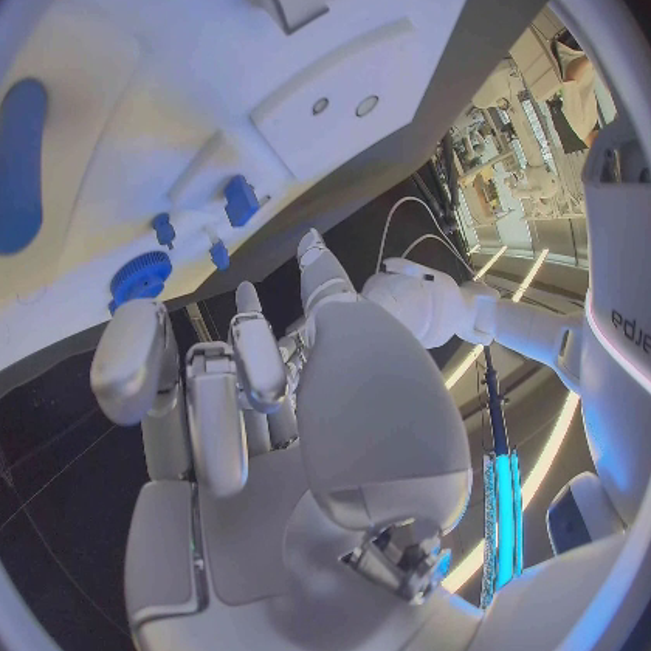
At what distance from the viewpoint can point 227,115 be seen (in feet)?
0.272

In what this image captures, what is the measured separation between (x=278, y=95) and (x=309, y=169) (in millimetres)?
108

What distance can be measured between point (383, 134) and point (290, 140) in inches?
5.70

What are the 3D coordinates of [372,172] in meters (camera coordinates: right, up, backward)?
(0.089, 0.219, -0.337)

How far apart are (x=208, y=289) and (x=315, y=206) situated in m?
0.257

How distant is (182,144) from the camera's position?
79 mm

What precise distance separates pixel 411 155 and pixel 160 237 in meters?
0.452

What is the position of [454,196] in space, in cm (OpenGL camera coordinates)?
(43.1, 33.4, -56.9)

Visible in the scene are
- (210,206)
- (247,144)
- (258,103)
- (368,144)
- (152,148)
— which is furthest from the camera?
(368,144)

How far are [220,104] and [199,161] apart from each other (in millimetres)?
35

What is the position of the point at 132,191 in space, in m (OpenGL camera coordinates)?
(-0.106, 0.061, -0.075)

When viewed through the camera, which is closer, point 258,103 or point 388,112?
point 258,103

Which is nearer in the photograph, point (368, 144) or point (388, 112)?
point (388, 112)

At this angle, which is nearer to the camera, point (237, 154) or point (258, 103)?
point (258, 103)

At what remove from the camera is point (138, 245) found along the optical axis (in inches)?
4.63

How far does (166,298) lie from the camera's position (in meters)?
0.255

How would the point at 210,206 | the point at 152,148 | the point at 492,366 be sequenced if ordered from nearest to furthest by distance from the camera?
the point at 152,148 → the point at 210,206 → the point at 492,366

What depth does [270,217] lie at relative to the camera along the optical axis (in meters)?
0.263

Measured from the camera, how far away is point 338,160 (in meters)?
0.217

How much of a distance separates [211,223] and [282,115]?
0.118m

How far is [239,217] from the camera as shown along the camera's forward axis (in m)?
0.135

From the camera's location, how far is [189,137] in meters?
0.078

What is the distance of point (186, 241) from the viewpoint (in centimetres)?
17.1
